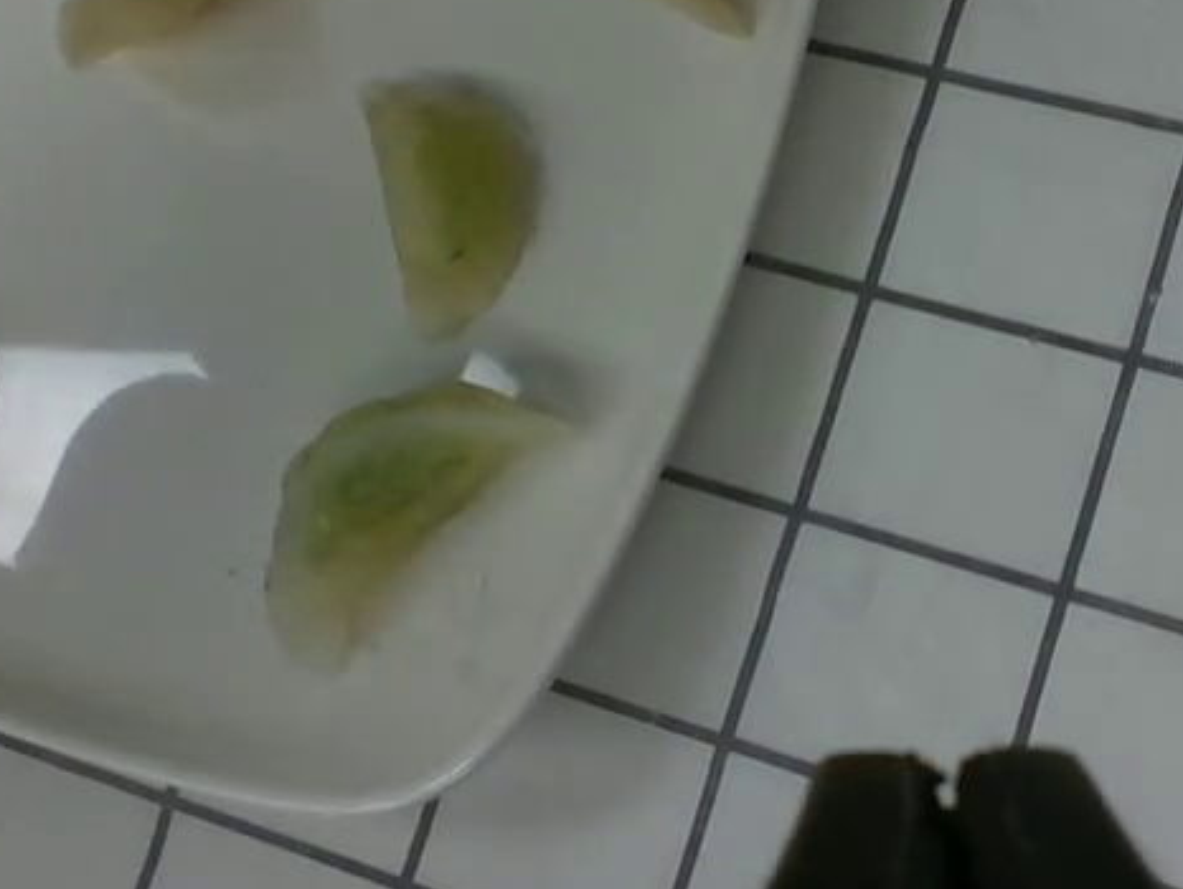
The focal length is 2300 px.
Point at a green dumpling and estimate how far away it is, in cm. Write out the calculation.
Position in the image: (417, 448)
Endpoints: (269, 613), (481, 388)
Size in pixels = √((481 − 269)² + (613 − 388)²) = 309 px
True size ≈ 5.2 cm
Distance = focal length × true size / size in pixels = 2300 × 5.2 / 309 = 38.7 cm
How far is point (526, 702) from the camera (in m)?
0.358
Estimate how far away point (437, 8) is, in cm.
42.4
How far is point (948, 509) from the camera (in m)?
0.379
